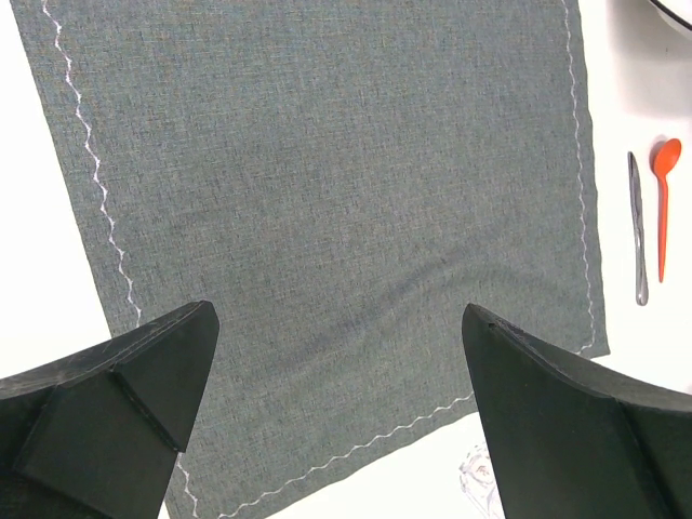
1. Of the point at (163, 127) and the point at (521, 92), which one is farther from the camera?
The point at (521, 92).
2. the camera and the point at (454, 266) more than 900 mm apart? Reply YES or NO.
NO.
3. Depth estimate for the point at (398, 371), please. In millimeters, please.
396 mm.
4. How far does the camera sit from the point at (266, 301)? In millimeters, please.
343 mm.
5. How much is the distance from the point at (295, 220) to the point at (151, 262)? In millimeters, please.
113 mm.
